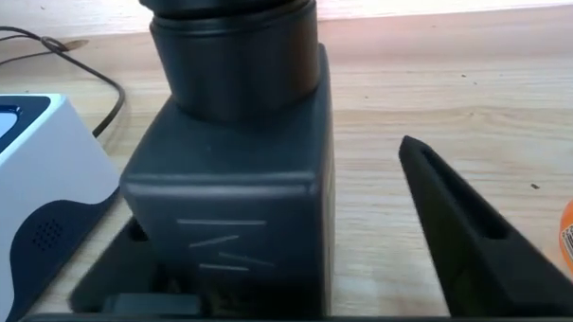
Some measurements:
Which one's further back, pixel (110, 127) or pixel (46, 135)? pixel (110, 127)
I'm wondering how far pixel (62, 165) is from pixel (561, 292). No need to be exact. about 19 cm
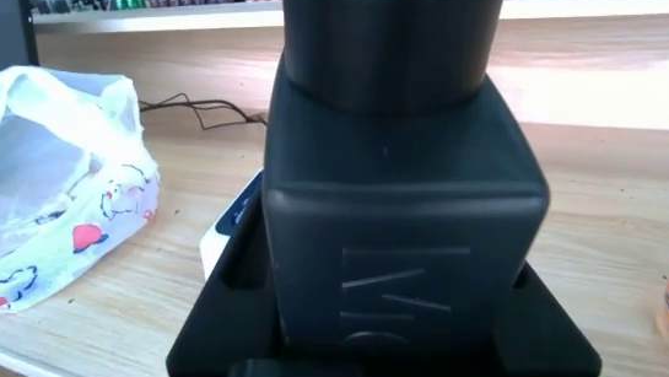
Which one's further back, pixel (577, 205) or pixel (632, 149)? pixel (632, 149)
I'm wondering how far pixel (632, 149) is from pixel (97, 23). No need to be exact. about 77 cm
